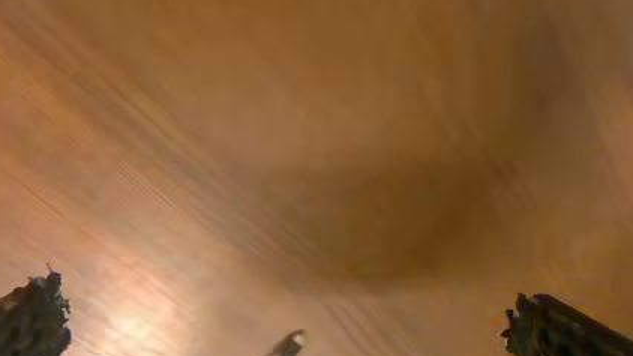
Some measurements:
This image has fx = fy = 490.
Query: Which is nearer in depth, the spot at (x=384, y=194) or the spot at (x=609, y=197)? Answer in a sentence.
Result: The spot at (x=384, y=194) and the spot at (x=609, y=197) differ in depth, and the closer of them is the spot at (x=384, y=194).
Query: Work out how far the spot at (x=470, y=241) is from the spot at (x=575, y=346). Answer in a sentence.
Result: As the crow flies, the spot at (x=470, y=241) to the spot at (x=575, y=346) is 0.330 meters.
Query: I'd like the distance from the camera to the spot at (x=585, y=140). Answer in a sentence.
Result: The z-distance from the camera to the spot at (x=585, y=140) is 0.391 meters.
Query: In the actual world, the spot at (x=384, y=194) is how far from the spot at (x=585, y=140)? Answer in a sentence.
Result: The spot at (x=585, y=140) lies at a distance from the spot at (x=384, y=194) of about 0.172 meters.
